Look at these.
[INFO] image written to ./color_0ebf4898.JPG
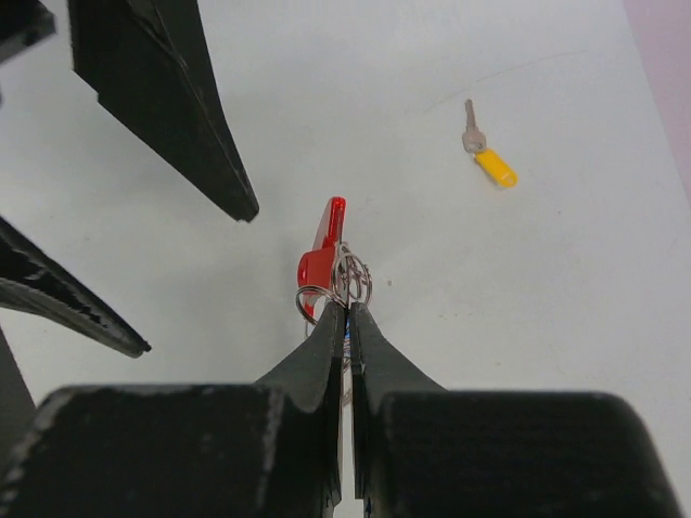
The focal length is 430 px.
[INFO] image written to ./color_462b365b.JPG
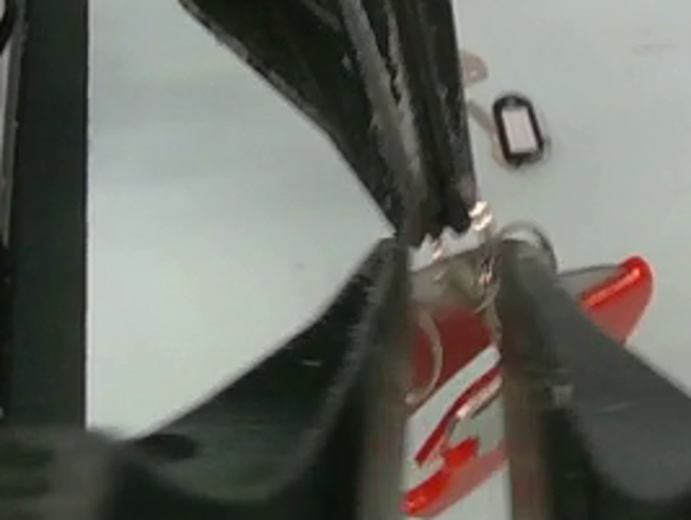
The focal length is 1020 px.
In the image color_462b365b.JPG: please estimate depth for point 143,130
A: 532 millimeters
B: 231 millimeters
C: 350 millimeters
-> A
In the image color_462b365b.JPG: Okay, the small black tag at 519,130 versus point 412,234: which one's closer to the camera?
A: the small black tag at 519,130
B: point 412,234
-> B
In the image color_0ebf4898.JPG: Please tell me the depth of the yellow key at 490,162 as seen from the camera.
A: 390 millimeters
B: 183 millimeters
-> A
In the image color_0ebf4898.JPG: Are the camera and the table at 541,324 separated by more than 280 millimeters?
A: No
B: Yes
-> B
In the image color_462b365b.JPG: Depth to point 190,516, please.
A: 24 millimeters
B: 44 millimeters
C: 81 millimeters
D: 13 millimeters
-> B
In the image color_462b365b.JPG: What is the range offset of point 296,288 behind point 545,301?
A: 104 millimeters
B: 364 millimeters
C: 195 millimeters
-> B
